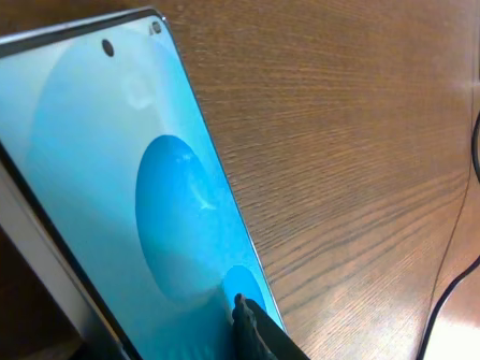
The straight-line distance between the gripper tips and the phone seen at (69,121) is 0.061 m.
